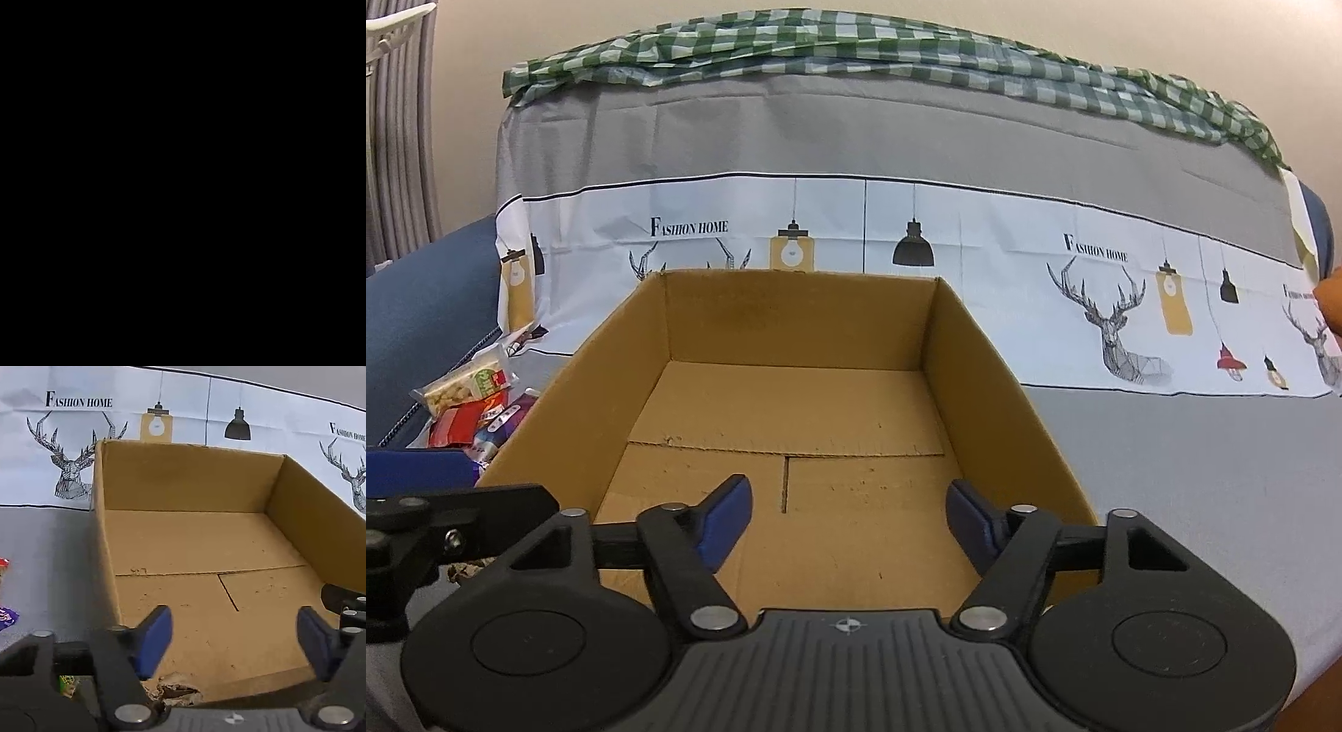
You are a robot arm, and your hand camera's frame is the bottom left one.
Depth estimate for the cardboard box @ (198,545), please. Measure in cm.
45.3 centimeters or so.
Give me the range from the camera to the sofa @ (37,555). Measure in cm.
It's 41.7 centimeters away.
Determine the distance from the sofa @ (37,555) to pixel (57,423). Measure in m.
Somewhere around 0.292 meters.
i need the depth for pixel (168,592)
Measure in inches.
Roughly 14.8 inches.
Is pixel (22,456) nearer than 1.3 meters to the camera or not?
yes
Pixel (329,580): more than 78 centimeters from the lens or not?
no
